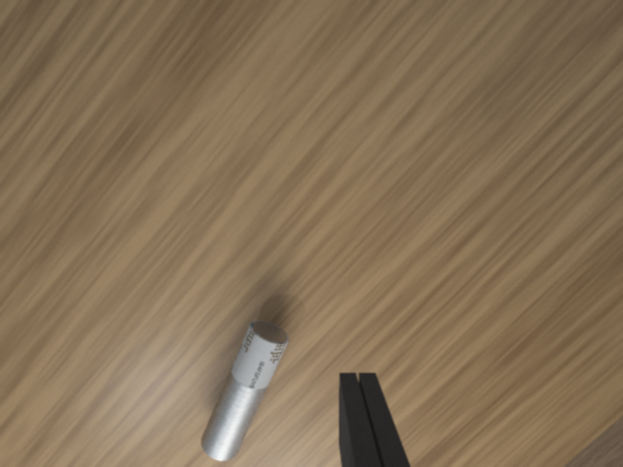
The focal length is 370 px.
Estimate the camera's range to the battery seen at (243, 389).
17.8 cm
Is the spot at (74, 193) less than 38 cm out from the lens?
yes
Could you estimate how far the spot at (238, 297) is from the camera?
19.2 cm
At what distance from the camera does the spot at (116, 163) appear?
18.1 cm
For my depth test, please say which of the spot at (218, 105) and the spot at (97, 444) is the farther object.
the spot at (97, 444)
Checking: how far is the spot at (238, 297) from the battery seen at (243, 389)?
4.5 cm
